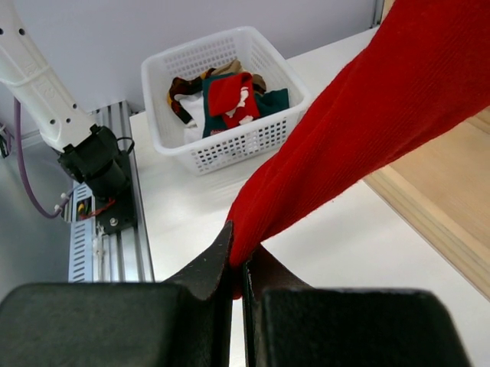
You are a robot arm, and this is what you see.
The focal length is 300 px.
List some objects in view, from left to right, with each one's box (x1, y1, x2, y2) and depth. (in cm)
white plastic basket: [142, 27, 312, 175], 68.0 cm
folded clothing: [180, 92, 205, 145], 62.7 cm
folded clothing: [255, 89, 290, 118], 55.3 cm
wooden board: [365, 115, 490, 299], 44.0 cm
wooden board: [467, 108, 490, 134], 49.4 cm

